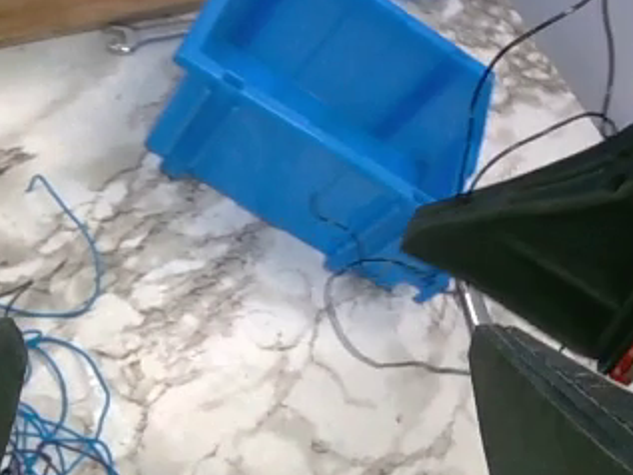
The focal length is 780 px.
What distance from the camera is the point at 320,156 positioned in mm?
481

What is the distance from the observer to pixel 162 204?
1.718 feet

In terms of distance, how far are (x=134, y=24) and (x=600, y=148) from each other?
0.397 metres

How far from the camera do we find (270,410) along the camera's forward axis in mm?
500

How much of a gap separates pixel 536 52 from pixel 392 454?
1.567ft

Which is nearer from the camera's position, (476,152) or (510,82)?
(476,152)

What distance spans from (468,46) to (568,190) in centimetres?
53.4

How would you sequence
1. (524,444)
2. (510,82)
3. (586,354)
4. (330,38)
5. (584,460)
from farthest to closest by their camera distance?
1. (510,82)
2. (330,38)
3. (586,354)
4. (524,444)
5. (584,460)

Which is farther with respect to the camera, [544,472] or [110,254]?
[110,254]

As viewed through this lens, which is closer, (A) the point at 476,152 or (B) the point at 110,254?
(B) the point at 110,254

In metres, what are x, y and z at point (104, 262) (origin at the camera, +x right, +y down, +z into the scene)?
(-0.133, 0.016, 0.485)

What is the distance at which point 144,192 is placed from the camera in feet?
1.707

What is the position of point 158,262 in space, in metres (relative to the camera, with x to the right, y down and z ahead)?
(-0.102, 0.016, 0.504)

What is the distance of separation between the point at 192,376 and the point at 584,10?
0.574m

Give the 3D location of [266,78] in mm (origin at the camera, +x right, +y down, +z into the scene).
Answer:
(-40, -124, 614)

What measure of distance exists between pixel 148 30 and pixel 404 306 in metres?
0.280

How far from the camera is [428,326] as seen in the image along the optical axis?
594 millimetres

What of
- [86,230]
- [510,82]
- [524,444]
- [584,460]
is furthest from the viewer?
[510,82]

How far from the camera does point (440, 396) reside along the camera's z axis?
0.572 meters

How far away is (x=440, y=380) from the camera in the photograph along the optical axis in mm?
578

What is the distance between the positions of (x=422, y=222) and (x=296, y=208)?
0.822 feet

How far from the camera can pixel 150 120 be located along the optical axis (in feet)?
1.795

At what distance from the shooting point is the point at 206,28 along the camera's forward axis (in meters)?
0.456
